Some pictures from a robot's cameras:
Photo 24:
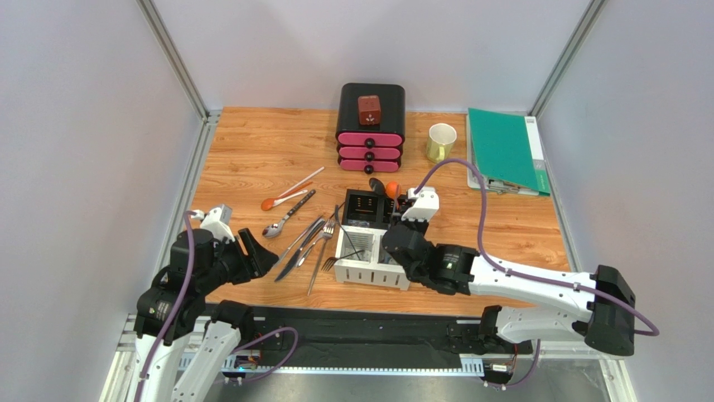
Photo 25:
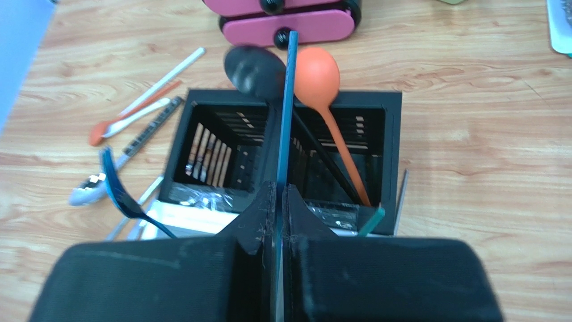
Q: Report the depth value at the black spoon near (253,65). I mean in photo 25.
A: 219 mm
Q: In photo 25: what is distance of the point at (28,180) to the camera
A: 470 mm
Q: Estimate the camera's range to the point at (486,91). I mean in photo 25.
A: 328 mm
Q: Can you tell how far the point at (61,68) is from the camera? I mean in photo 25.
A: 545 mm
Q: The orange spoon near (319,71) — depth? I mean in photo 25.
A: 207 mm
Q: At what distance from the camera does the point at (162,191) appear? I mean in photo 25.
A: 240 mm
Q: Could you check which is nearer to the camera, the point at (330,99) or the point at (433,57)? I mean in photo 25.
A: The point at (330,99)
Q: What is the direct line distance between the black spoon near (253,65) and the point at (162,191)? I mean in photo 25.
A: 127 mm
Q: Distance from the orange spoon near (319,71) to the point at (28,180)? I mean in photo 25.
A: 526 mm
